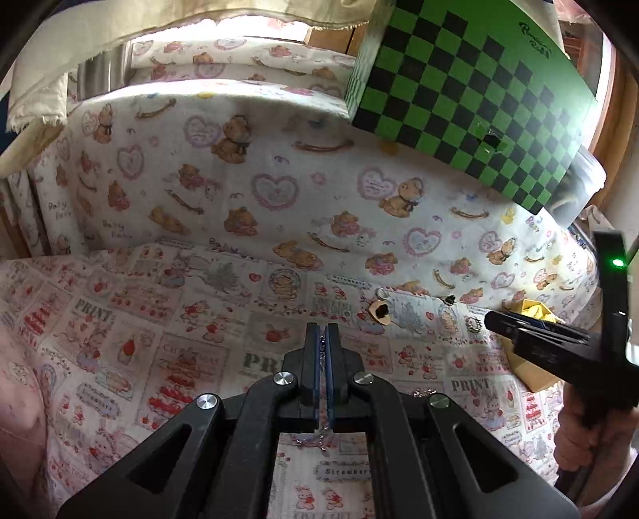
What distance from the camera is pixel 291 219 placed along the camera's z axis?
191 mm

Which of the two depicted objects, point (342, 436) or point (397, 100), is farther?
point (342, 436)

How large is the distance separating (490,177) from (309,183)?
0.425 feet

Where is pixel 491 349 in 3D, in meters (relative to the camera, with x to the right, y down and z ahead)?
(0.197, 0.094, 0.216)

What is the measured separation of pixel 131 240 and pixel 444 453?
290 millimetres

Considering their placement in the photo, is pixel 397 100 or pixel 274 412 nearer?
pixel 274 412

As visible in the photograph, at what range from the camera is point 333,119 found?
13.6 centimetres

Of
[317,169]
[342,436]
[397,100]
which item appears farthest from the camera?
[317,169]

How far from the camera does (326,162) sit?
15.6 centimetres

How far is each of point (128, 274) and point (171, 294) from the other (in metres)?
0.06

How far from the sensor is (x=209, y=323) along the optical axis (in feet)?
0.53

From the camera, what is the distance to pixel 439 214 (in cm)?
18.0

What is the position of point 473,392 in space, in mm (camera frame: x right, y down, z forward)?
(145, 117, 172)

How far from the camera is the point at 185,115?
13.0cm

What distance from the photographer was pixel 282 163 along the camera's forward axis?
0.520 ft

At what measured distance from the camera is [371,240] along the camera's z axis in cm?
20.3

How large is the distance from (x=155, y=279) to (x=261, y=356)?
117 mm

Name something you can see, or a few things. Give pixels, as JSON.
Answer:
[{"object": "thin silver chain", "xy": [323, 438]}]
